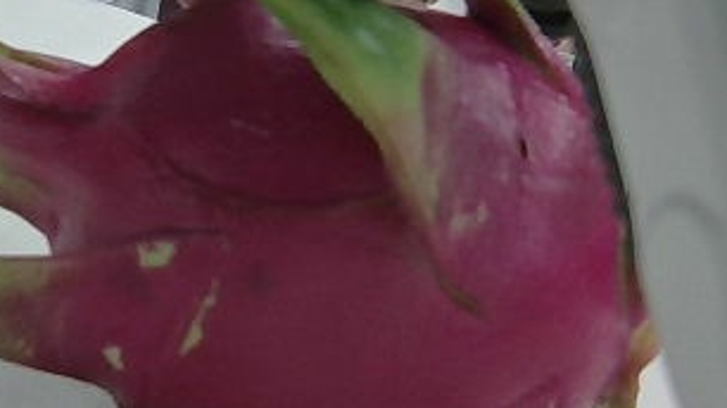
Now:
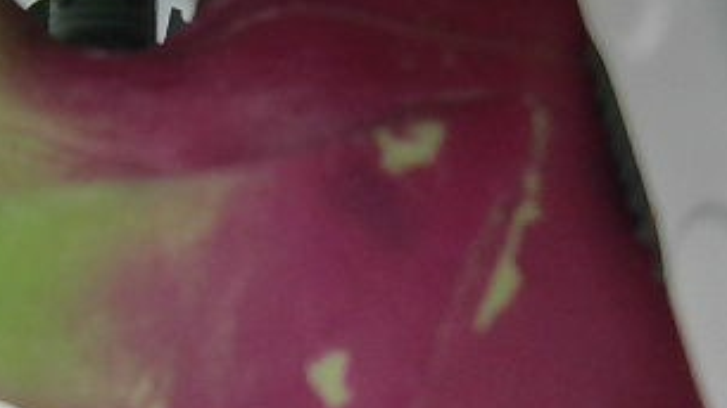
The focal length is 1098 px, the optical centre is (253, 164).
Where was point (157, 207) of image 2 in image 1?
moved
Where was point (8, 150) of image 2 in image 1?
moved
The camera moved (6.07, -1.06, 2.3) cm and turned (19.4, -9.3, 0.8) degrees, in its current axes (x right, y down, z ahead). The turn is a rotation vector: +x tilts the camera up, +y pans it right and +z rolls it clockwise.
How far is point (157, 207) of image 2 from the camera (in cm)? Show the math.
Match in image 1: it moved, so can't triangulate
Estimated depth ≈ 8.8 cm
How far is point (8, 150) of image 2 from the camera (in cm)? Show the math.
Match in image 1: it moved, so can't triangulate
Estimated depth ≈ 9.4 cm
